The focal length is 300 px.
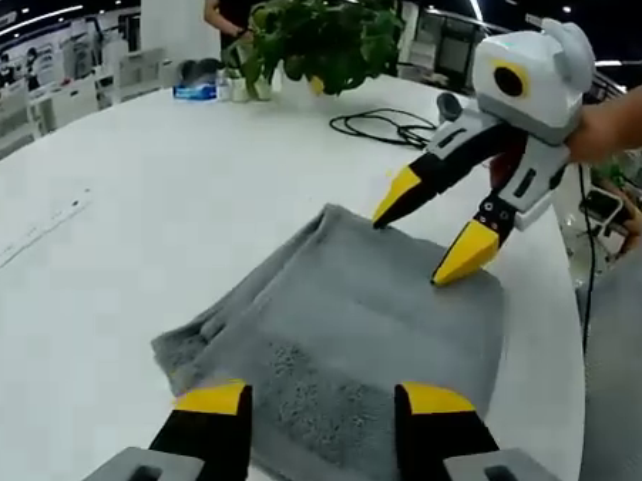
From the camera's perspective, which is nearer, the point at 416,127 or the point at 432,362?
the point at 432,362

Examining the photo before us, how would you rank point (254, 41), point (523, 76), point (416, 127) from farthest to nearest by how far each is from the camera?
point (416, 127) → point (254, 41) → point (523, 76)

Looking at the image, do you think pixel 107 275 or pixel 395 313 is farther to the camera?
pixel 107 275

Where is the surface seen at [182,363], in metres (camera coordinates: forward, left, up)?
(0.141, 0.075, -0.065)

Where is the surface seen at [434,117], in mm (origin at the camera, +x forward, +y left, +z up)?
(783, -326, 361)

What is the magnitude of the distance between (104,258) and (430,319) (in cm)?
28.3

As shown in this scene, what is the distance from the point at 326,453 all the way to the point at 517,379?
0.523ft

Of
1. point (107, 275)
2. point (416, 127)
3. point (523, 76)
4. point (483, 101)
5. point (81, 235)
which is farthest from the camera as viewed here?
point (416, 127)

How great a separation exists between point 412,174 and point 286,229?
0.134 metres

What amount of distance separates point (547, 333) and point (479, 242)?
0.145m

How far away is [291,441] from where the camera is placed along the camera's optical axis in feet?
0.384

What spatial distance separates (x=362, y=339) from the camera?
157 millimetres

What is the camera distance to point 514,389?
0.168 m

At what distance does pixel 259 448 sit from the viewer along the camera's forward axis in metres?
0.115

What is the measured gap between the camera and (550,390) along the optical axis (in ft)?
0.538

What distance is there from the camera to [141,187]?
339 mm

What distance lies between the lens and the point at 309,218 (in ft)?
1.019

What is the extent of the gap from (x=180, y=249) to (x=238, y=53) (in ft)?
1.761

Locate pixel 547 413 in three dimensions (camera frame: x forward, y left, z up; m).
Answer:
(0.148, -0.167, -0.128)

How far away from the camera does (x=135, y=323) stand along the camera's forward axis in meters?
0.187

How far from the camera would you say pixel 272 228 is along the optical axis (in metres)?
0.293

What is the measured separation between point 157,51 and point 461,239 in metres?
2.885

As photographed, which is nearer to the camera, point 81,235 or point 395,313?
point 395,313
